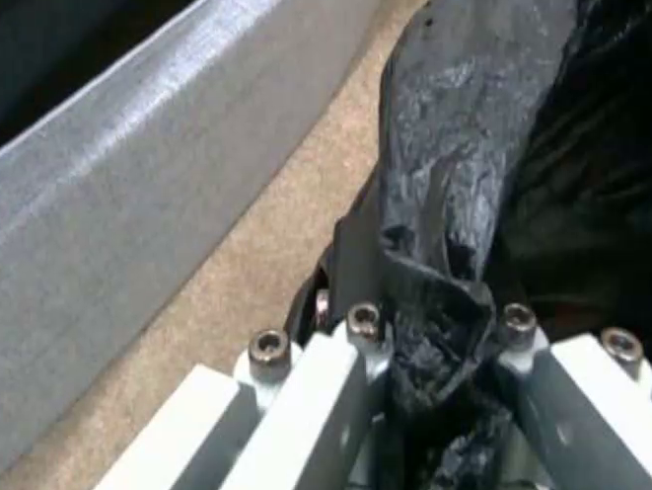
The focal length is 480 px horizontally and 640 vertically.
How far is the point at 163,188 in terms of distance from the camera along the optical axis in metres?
0.41

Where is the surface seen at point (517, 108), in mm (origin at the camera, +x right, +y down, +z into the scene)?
(45, -24, 108)

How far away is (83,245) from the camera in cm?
36.8

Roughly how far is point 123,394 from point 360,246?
1.280 ft

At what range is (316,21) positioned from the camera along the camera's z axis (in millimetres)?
486

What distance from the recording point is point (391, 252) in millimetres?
104

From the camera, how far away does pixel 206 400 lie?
0.08m

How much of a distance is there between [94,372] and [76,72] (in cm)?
20.1

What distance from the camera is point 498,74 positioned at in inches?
4.32

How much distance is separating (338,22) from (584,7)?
0.44m

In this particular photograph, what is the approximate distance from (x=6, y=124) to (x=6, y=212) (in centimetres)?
4.3

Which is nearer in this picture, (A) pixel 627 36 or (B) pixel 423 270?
(B) pixel 423 270

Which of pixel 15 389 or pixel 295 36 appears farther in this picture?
pixel 295 36

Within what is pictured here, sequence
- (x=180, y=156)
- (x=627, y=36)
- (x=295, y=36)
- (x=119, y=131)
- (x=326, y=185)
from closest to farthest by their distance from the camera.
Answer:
(x=627, y=36)
(x=119, y=131)
(x=180, y=156)
(x=295, y=36)
(x=326, y=185)

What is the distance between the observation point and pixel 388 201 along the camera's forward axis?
0.11 meters

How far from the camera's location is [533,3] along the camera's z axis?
11.4 centimetres

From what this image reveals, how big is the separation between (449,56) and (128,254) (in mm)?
353

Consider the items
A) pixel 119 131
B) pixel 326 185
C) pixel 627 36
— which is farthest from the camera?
pixel 326 185

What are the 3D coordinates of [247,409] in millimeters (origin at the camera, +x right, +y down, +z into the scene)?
(-14, 22, 89)

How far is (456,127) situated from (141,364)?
413mm

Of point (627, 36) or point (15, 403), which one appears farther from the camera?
point (15, 403)

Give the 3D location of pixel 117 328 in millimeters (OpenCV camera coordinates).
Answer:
(-180, 54, 439)

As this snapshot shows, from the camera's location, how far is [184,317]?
0.48 m
